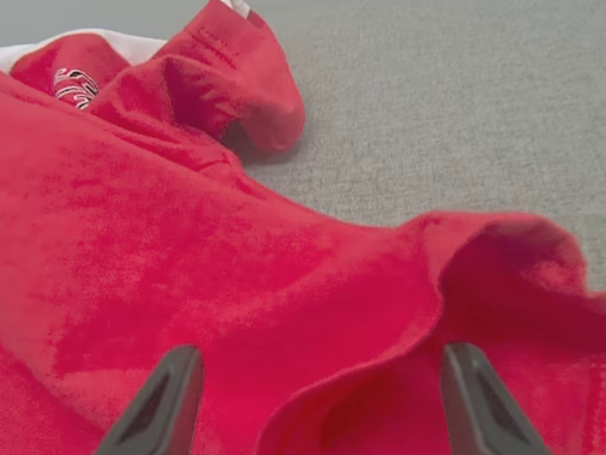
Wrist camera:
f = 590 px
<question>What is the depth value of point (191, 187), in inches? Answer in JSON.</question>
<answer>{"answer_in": 5}</answer>
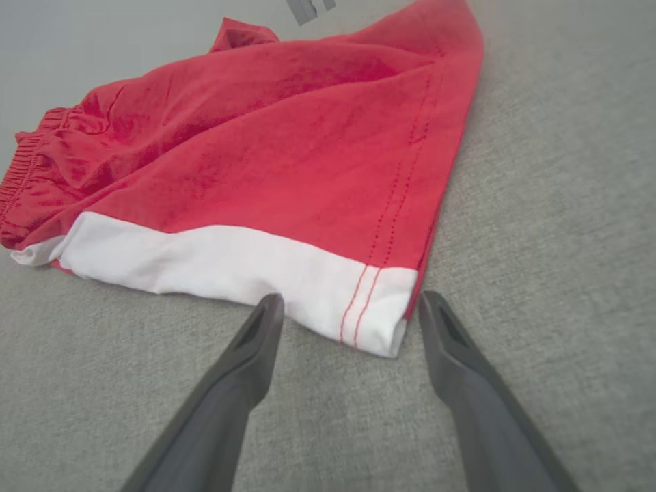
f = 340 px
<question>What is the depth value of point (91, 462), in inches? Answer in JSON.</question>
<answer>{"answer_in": 4}</answer>
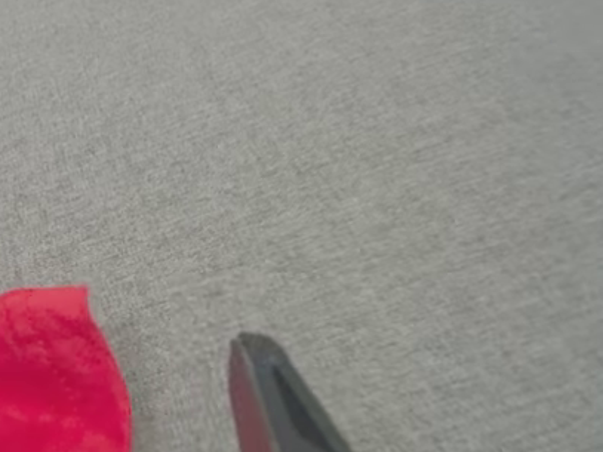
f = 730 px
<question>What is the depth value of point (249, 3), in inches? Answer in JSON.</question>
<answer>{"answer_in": 9}</answer>
